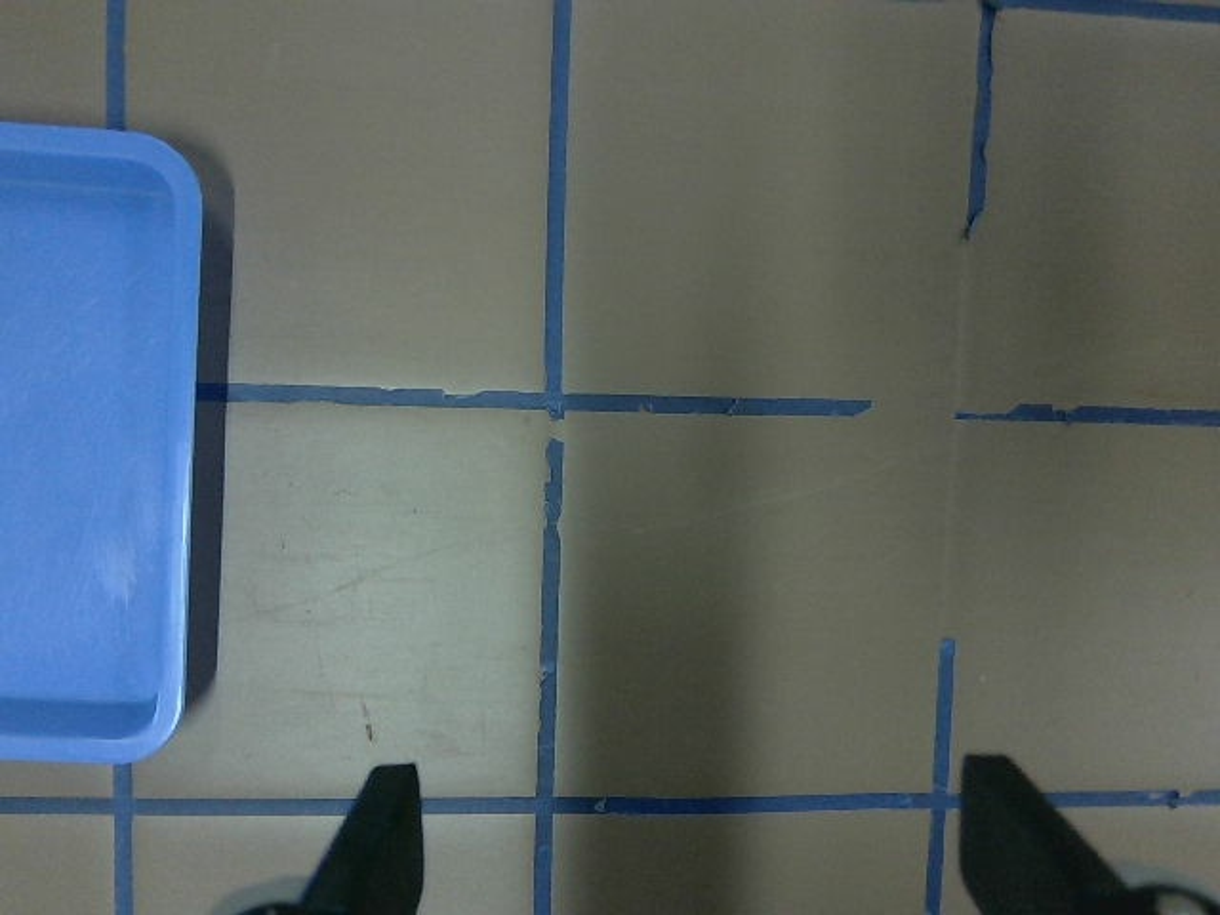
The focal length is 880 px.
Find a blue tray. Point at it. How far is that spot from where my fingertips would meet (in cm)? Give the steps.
Where the fingertips would meet: pixel (683, 777), depth ≈ 16.0 cm
Blue tray: pixel (100, 204), depth ≈ 47.4 cm
Forward = object depth - fingertip depth = 47.4 - 16.0 = 31.4 cm
Right of the fingertips ≈ -29.2 cm
Down from the fingertips ≈ -19.4 cm
Straight-line distance = √(forward² + right² + down²) = √(31.4² + (-29.2)² + (-19.4)²) = 47.1 cm
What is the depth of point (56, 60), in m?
0.470
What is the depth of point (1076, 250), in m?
0.521
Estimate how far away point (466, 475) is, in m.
0.504
